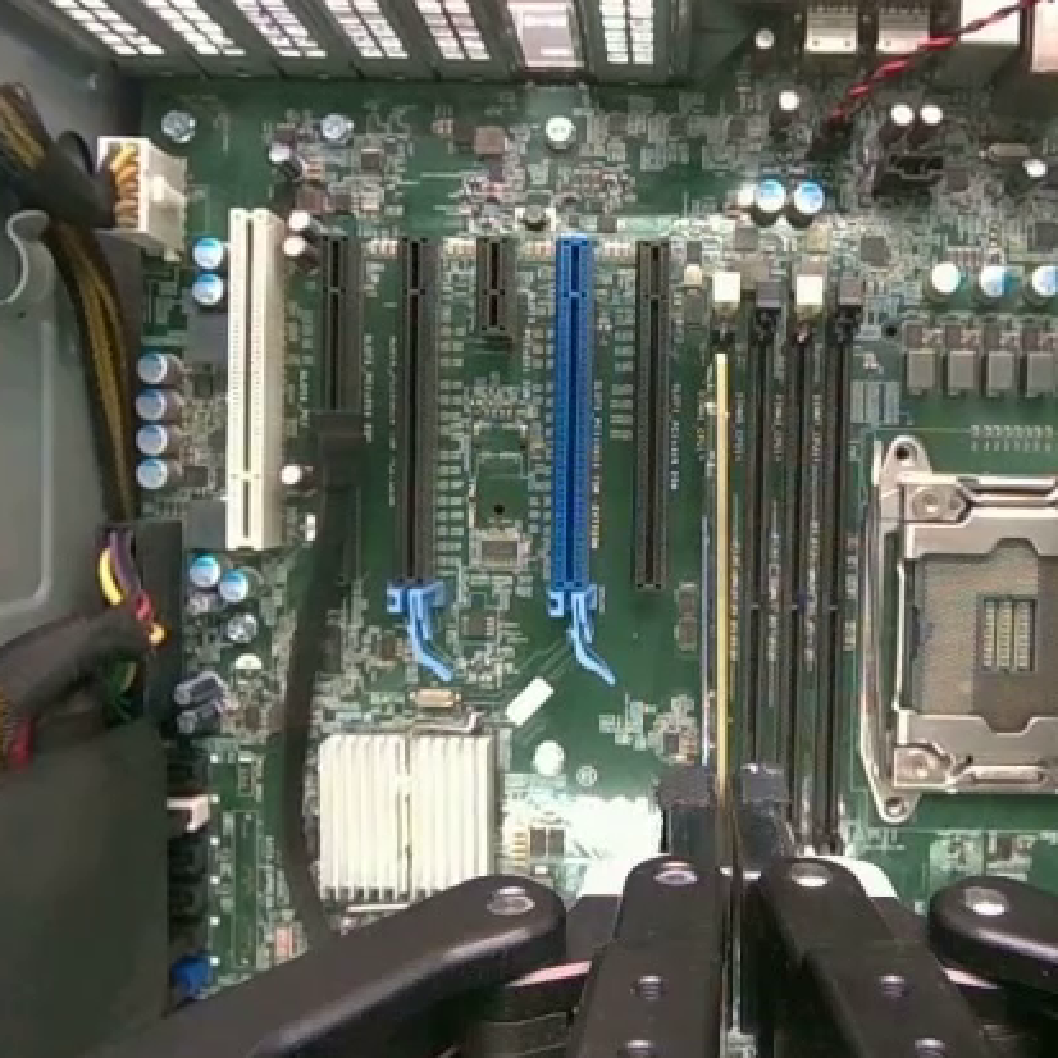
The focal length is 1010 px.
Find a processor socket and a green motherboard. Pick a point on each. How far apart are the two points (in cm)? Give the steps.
Processor socket: pixel (1002, 626), depth ≈ 26.6 cm
Green motherboard: pixel (621, 644), depth ≈ 26.8 cm
Gap in the image plane ≈ 10.1 cm
Depth gap = 26.8 − 26.6 = 0.2 cm
Straight-line distance = √(gap in the image plane² + depth gap²) = √(10.1² + 0.2²) = 10.1 cm
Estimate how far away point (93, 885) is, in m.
0.214
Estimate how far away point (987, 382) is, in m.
0.263
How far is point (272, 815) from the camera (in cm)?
26.9
